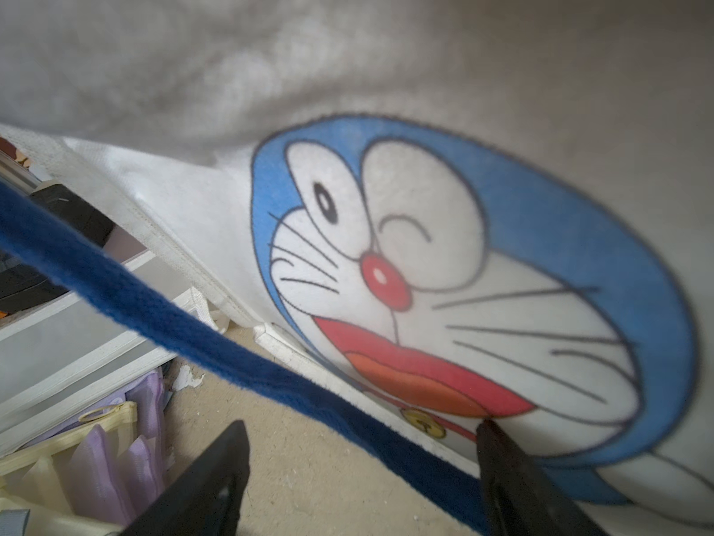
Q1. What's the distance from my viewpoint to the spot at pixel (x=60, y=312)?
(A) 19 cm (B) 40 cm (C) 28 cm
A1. (C) 28 cm

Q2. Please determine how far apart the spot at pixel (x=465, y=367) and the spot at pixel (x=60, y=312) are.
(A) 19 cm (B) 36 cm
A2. (B) 36 cm

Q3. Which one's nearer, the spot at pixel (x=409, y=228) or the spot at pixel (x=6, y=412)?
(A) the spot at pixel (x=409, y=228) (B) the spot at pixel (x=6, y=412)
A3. (A) the spot at pixel (x=409, y=228)

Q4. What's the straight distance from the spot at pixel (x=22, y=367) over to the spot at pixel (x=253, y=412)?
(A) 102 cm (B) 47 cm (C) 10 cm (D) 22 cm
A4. (D) 22 cm

